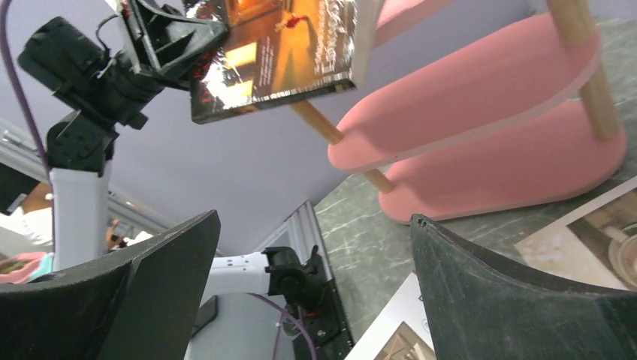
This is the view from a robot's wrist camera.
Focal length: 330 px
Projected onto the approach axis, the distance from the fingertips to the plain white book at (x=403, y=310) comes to 79 millimetres.
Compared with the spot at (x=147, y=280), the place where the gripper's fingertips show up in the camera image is higher.
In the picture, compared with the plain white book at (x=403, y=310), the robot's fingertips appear higher.
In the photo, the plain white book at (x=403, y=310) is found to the right of the gripper.
